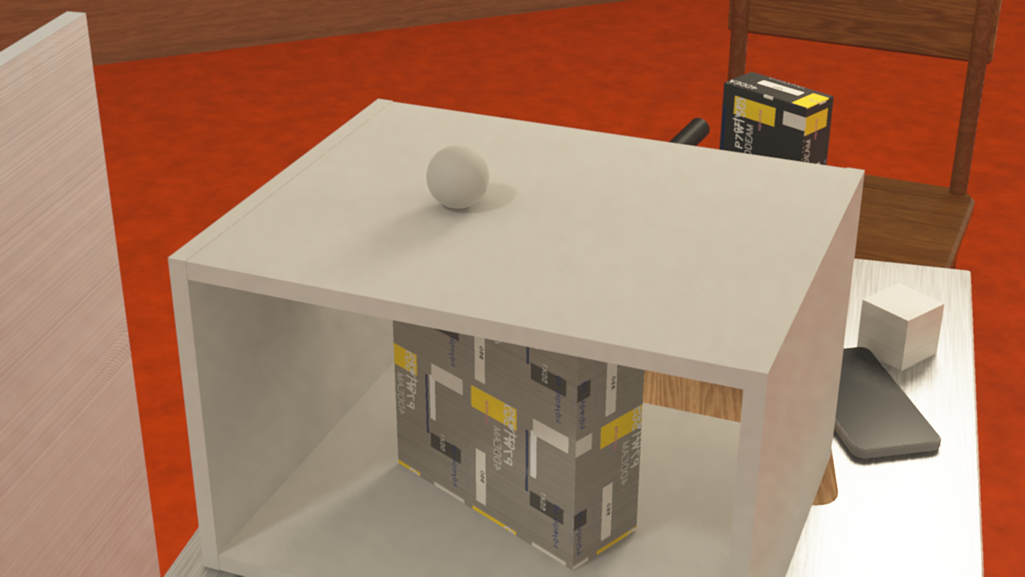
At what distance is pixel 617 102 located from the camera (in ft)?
13.490

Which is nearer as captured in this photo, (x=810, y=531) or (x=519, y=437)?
(x=519, y=437)

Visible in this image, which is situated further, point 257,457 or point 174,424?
point 174,424

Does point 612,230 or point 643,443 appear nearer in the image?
point 612,230

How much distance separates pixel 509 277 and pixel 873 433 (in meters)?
0.387

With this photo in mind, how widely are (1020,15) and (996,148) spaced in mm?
1151

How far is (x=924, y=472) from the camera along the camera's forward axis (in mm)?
1104

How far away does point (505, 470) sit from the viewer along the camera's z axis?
0.999 m

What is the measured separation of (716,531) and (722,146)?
0.431 meters

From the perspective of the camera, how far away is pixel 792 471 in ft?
3.082

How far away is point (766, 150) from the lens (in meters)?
1.305

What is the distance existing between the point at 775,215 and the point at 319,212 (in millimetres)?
285

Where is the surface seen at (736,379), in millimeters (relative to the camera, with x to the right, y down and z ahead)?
(117, 47, 793)

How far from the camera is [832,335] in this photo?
1.010m

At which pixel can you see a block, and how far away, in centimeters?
(900, 326), 121.7 centimeters

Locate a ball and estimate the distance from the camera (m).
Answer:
(457, 176), 0.938 m

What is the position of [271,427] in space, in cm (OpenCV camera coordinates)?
(-16.4, 9.4, 103.7)

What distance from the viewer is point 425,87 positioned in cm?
420.8

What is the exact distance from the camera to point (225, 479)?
3.246ft
